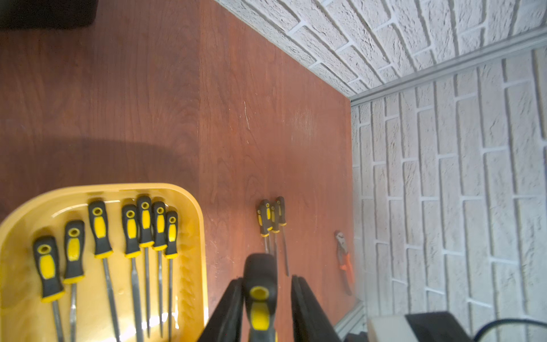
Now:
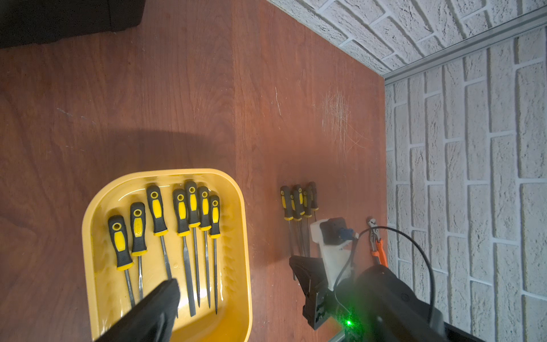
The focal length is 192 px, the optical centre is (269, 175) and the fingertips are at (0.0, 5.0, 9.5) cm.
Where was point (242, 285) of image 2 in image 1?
[198, 311]
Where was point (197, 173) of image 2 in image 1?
[152, 188]
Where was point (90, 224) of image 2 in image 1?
[1, 247]
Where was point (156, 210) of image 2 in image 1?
[99, 228]
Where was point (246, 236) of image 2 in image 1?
[204, 256]
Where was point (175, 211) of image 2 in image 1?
[124, 229]
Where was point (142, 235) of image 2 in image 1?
[79, 258]
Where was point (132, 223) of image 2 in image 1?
[65, 244]
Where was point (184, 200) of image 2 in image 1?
[135, 217]
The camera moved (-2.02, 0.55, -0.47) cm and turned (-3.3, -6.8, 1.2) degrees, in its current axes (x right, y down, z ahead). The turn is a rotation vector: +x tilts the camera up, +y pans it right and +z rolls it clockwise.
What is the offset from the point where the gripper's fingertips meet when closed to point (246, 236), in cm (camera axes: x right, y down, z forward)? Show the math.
In image 1: (204, 256)
Lens distortion: small
Corrected for the turn = (204, 256) rotated by (3.3, 6.8, -1.2) degrees = (231, 242)
Disparity in x = 231 − 246 = -15 px
Pixels from centre = 231 − 269 = -38 px
Depth = (focal length × move right − pixels from centre × move ahead) ÷ disparity = (192 × (-2.02) − (-38) × (-0.47)) ÷ (-15) = (-387.84 − 17.86) ÷ (-15) = -405.7 ÷ (-15) = 27.0 cm
Right of the camera ≈ -3.4 cm
Down from the camera ≈ 8.1 cm
Offset = (right, down, depth) − fingertips = (-3.4, 8.1, 27.0) − (0.0, 5.0, 9.5) = (-3.4, 3.1, 17.5) cm
If I closed now, would that point be between the fingertips? no
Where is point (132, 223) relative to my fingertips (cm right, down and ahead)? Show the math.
In image 1: (65, 244)
Lens distortion: small
Corrected for the turn = (65, 244) rotated by (3.3, 6.8, -1.2) degrees = (112, 229)
Disparity in x = 112 − 132 = -20 px
Pixels from centre = 112 − 269 = -157 px
Depth = (focal length × move right − pixels from centre × move ahead) ÷ disparity = (192 × (-2.02) − (-157) × (-0.47)) ÷ (-20) = (-387.84 − 73.79) ÷ (-20) = -461.63 ÷ (-20) = 23.1 cm
Right of the camera ≈ -16.6 cm
Down from the camera ≈ 5.5 cm
Offset = (right, down, depth) − fingertips = (-16.6, 5.5, 23.1) − (0.0, 5.0, 9.5) = (-16.6, 0.5, 13.6) cm
If I closed now, would that point be between the fingertips? no
